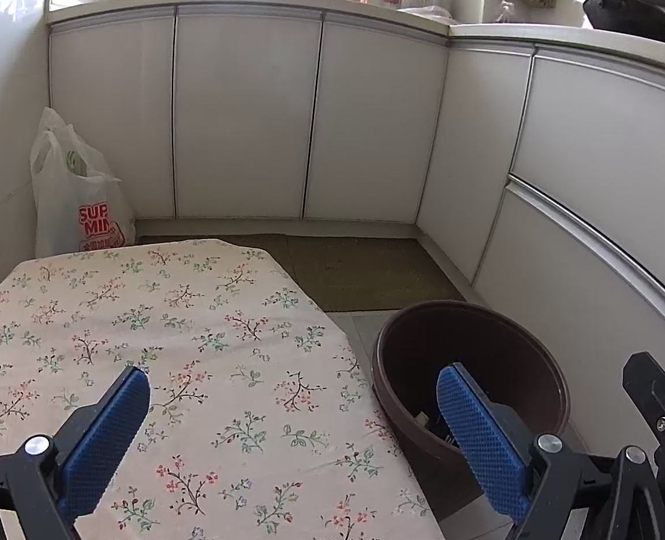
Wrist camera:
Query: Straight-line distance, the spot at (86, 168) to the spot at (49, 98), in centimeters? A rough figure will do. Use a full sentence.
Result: The distance of the spot at (86, 168) from the spot at (49, 98) is about 30 cm.
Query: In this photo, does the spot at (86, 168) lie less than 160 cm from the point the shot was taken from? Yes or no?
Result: yes
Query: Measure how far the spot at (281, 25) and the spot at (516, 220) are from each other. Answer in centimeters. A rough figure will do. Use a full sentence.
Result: The vector from the spot at (281, 25) to the spot at (516, 220) has a length of 78 cm.
